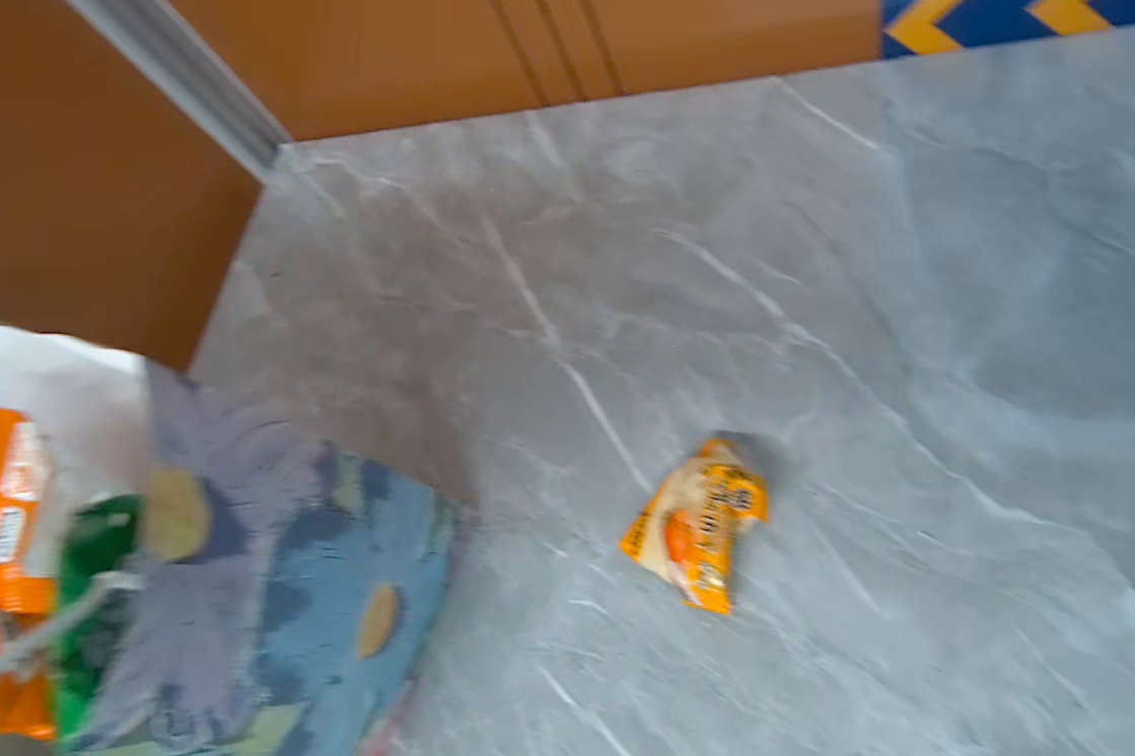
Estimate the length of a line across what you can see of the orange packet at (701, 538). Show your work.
Physical size ≈ 7.2 cm
Edges: (671, 582), (750, 471)
Size in pixels = sqrt((750 - 671)^2 + (582 - 471)^2) = 136 px
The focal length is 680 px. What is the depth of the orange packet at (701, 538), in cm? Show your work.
Distance from the camera = focal length * physical size / size in pixels = 680 * 7.2 / 136 = 36.0 cm
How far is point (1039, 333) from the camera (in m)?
0.370
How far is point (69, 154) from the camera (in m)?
0.598
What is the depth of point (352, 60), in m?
0.627
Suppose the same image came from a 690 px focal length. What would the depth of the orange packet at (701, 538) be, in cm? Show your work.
Distance from the camera = focal length * physical size / size in pixels = 690 * 7.2 / 136 = 36.5 cm
